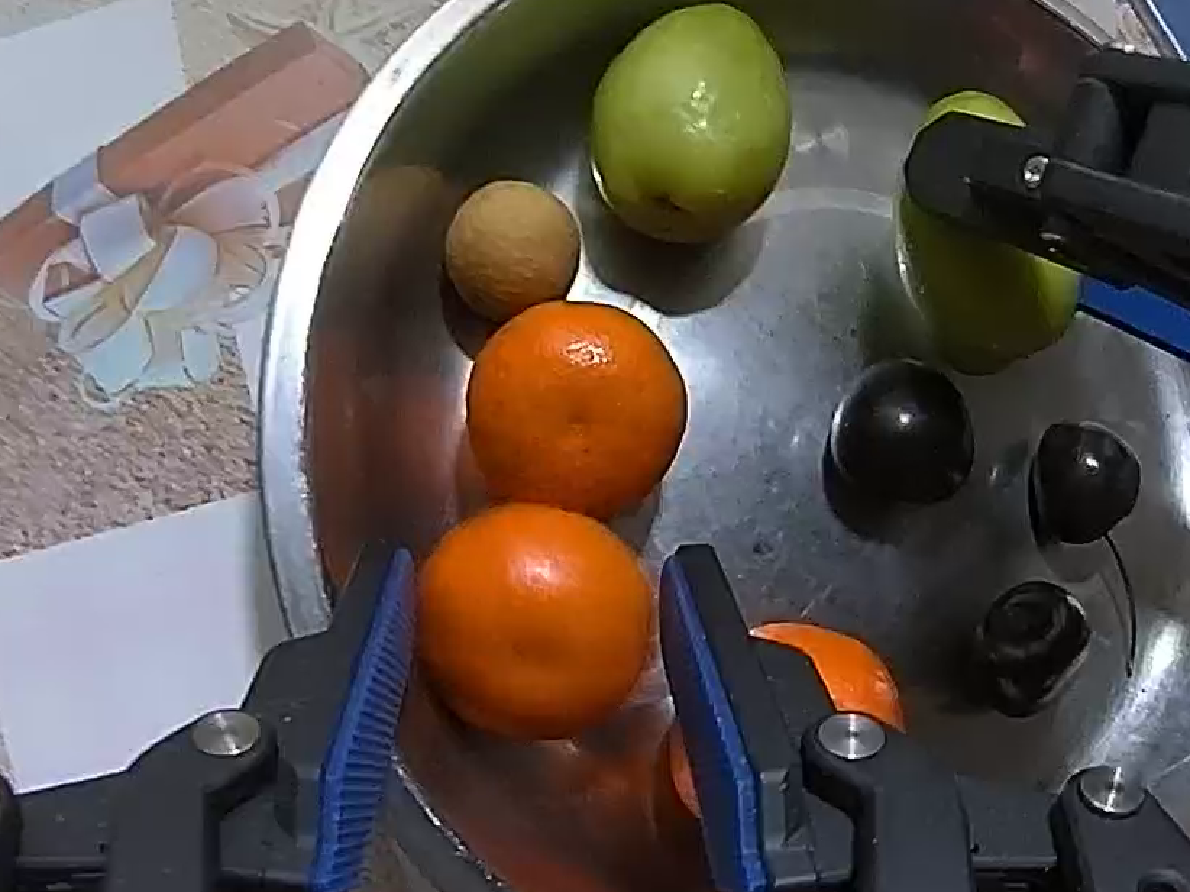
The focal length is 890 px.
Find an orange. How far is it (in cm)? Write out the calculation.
Location: (572, 400)
Endpoints: (467, 386), (684, 425)
Span in pixels = √((684 - 467)² + (425 - 386)²) = 220 px
Real span ≈ 3.5 cm
Distance = focal length · real span / span in pixels = 890 · 3.5 / 220 = 14.2 cm
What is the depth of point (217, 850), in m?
0.062
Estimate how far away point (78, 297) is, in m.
0.161
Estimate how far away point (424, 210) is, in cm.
15.6
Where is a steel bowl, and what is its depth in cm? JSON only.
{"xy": [565, 844], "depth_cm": 12.8}
